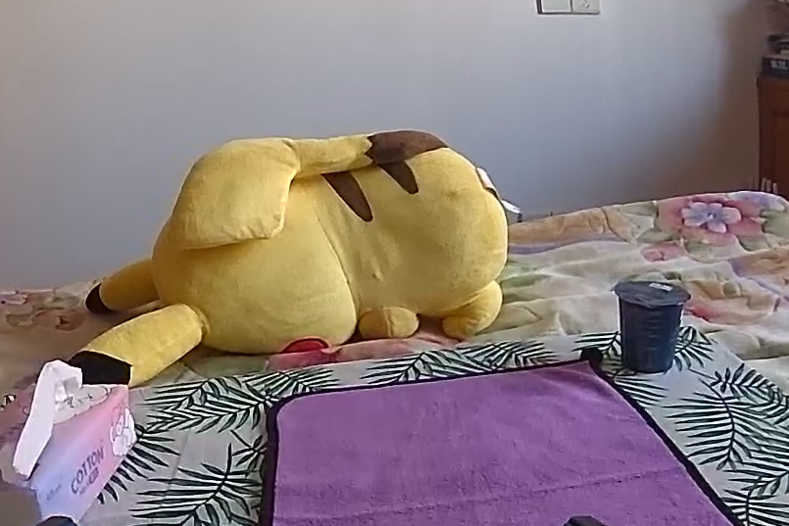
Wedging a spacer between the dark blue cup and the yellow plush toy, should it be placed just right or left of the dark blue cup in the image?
Left.

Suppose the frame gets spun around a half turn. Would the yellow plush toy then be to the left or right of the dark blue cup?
Right.

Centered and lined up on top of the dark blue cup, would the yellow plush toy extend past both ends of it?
Yes.

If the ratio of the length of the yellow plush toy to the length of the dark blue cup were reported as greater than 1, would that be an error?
No.

